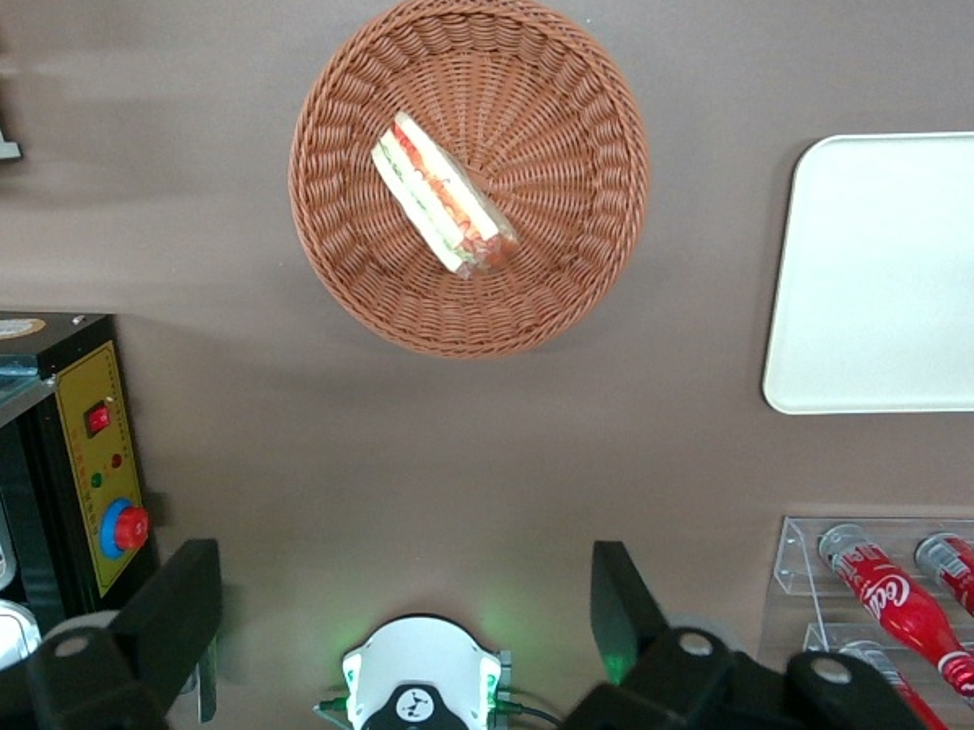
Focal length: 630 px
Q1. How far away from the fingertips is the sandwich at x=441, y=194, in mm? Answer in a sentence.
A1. The Euclidean distance from the gripper fingertips to the sandwich at x=441, y=194 is 353 millimeters.

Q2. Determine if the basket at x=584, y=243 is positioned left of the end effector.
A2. No

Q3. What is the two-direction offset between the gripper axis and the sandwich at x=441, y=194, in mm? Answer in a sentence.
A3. In gripper coordinates, pointing the fingers straight at the sandwich at x=441, y=194 calls for a shift of 2 millimeters to the right and 114 millimeters up.

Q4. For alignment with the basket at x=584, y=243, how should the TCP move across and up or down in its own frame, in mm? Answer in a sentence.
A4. In the end effector's frame, pointing the fingers straight at the basket at x=584, y=243 calls for a shift of 126 millimeters to the right and 78 millimeters up.

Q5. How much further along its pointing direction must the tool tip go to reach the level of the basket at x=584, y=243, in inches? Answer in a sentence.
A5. The along-axis distance from the fingertips to the basket at x=584, y=243 works out to 16.2 inches.

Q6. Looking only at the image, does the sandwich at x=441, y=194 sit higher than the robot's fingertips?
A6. Yes.

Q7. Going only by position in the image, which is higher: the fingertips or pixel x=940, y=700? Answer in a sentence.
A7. In the image, the fingertips appear higher than pixel x=940, y=700.

